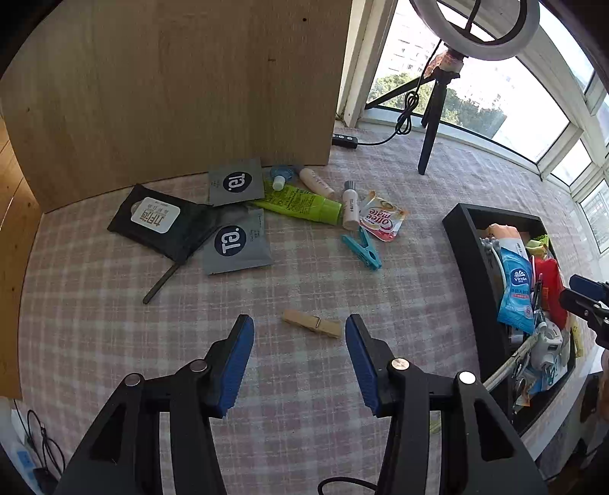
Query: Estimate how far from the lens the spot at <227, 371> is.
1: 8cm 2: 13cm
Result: 1
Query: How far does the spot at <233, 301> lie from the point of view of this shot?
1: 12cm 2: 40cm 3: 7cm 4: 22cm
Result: 4
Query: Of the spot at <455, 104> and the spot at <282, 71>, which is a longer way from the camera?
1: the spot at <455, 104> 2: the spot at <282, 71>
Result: 1
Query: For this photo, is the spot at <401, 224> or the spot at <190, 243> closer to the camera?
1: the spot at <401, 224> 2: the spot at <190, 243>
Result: 2
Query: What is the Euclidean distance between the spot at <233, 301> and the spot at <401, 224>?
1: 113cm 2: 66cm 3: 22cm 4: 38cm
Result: 3
